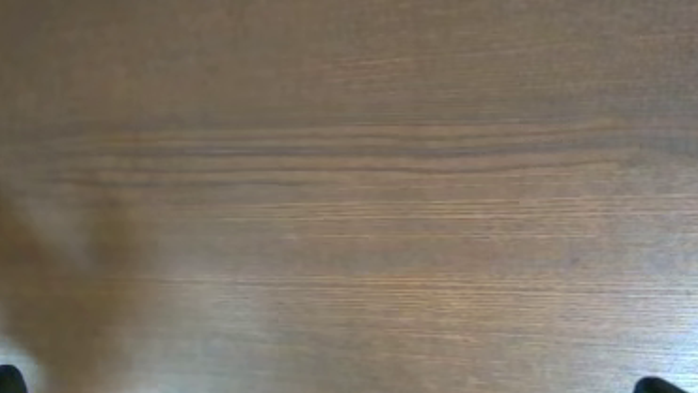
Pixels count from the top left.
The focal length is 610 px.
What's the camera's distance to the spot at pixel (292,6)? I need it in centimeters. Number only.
37.5
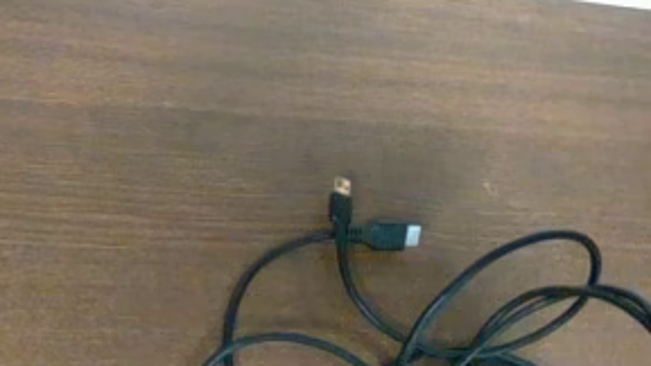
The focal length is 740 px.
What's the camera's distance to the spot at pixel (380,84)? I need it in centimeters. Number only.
57.1
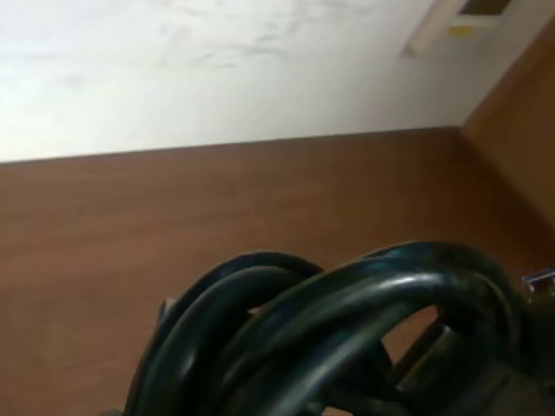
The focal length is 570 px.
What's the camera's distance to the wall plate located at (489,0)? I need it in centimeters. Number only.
72.6
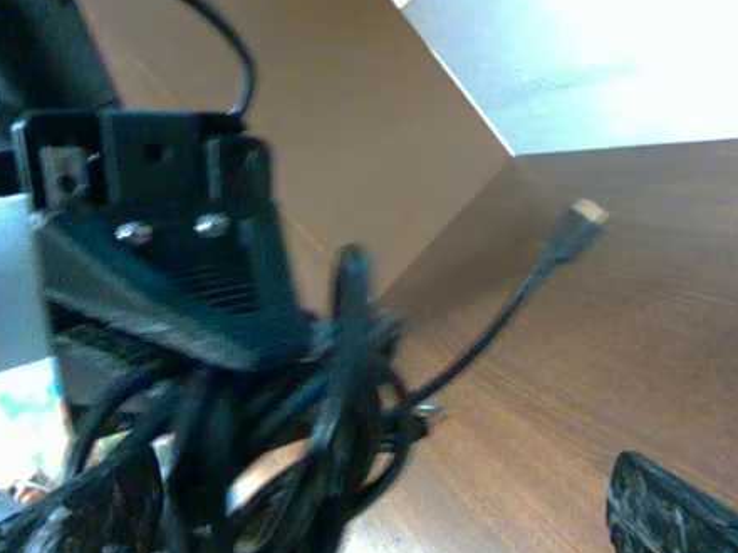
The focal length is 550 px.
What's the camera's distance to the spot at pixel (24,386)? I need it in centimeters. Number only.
234.9
